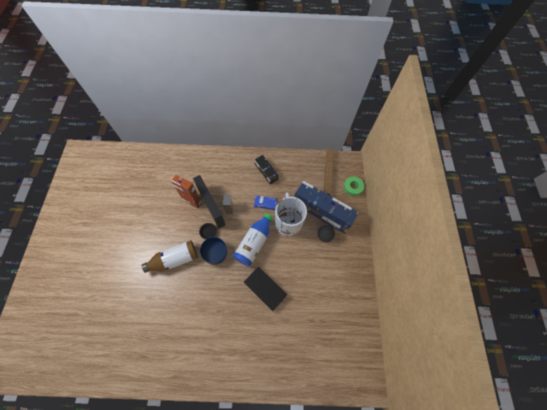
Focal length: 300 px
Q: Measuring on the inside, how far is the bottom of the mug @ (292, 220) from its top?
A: 10.7 centimeters
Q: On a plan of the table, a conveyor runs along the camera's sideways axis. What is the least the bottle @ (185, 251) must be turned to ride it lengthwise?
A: 23 deg
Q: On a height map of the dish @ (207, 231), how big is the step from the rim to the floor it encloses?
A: 1.2 centimeters
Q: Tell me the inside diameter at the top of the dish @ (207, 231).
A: 5.2 centimeters
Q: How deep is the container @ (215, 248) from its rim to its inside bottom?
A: 3.7 centimeters
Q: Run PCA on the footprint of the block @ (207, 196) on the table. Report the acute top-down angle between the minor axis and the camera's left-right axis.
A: 33 deg
